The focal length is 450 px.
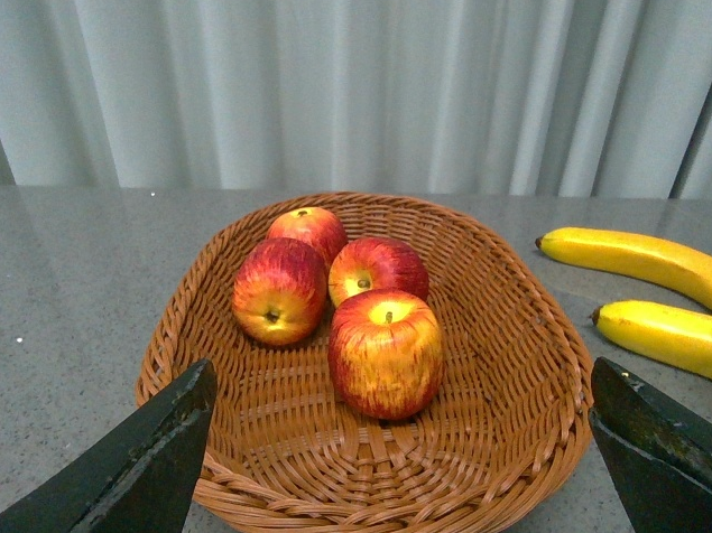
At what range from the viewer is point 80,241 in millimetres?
492

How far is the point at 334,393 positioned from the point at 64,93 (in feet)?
2.03

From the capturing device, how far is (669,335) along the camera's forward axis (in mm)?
322

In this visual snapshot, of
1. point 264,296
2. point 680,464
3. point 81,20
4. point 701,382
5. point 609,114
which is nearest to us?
point 680,464

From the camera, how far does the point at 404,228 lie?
1.405 ft

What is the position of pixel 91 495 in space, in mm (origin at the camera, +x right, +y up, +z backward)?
(-37, -32, -61)

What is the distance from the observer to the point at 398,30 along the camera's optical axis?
577mm

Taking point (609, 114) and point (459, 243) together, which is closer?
point (459, 243)

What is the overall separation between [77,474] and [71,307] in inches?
14.87

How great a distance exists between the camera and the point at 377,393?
0.24m

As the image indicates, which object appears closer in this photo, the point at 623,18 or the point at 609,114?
the point at 623,18

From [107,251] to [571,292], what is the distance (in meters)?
0.47

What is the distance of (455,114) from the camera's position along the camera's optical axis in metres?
0.60

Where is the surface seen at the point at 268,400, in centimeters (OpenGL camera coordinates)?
(-5.4, -8.3, -27.7)

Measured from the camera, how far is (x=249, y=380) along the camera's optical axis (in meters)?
0.29

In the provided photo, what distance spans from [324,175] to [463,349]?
1.309 feet

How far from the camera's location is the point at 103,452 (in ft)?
0.23

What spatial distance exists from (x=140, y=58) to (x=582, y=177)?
0.62 metres

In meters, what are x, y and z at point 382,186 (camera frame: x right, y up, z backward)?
(0.041, 0.121, -0.677)

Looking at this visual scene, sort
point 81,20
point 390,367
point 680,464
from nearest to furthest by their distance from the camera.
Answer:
point 680,464, point 390,367, point 81,20

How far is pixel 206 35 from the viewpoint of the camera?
0.55 metres

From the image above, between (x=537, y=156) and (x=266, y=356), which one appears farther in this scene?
(x=537, y=156)

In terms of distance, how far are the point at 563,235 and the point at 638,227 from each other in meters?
0.17
